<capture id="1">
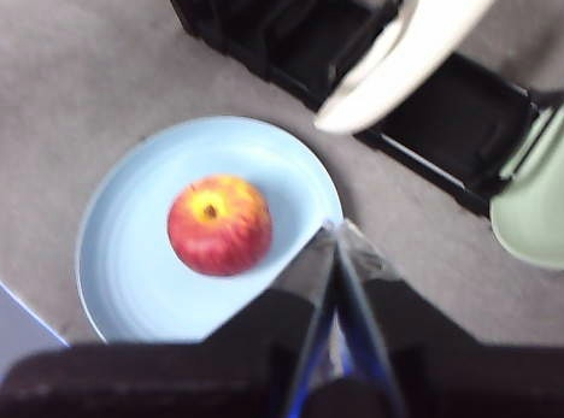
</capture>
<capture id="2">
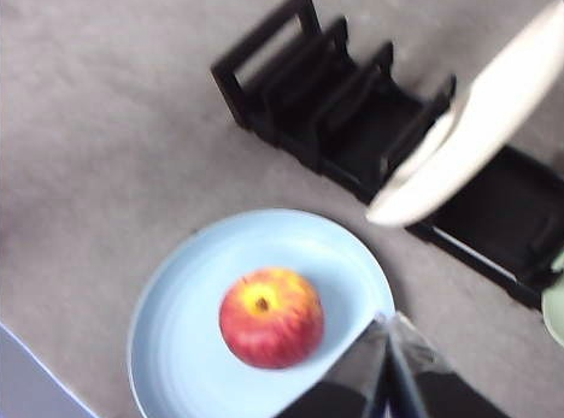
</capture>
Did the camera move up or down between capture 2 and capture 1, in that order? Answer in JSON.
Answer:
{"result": "down"}
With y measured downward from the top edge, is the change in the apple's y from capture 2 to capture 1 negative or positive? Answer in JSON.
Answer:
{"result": "negative"}
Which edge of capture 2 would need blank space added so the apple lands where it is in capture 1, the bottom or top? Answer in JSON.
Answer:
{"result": "bottom"}
